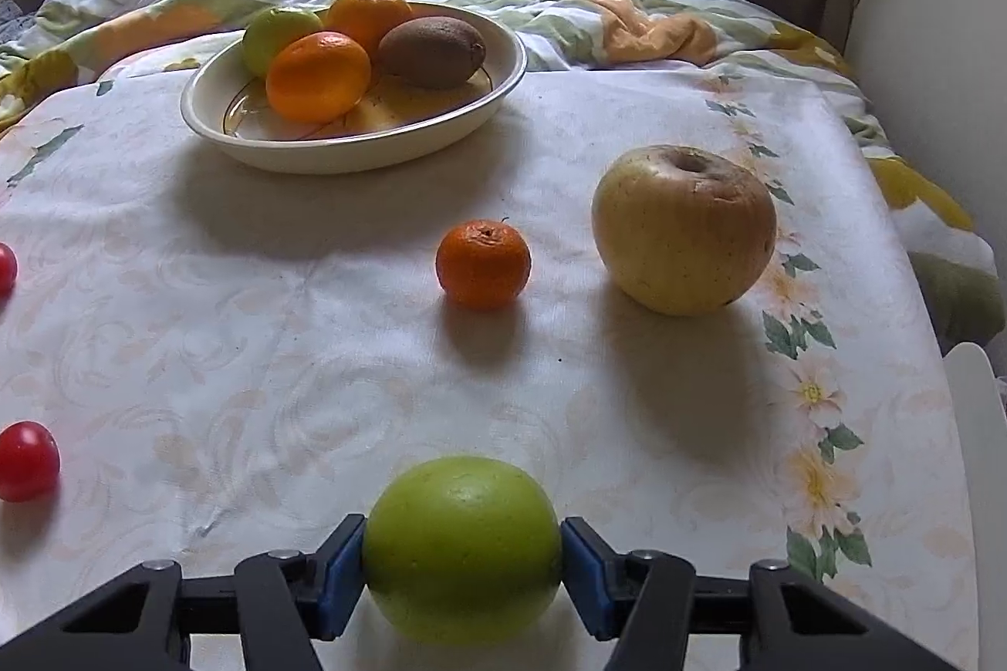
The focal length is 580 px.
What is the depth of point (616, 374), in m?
0.203
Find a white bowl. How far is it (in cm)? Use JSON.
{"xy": [214, 85], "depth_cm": 28.7}
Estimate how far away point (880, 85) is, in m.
0.794
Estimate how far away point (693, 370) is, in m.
0.203
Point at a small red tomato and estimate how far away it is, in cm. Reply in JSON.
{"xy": [21, 462], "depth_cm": 16.2}
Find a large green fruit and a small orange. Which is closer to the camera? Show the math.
Large green fruit: at (463, 538), depth ≈ 11.3 cm
Small orange: at (481, 257), depth ≈ 20.1 cm
Depths: 11.3 < 20.1
Closer: large green fruit
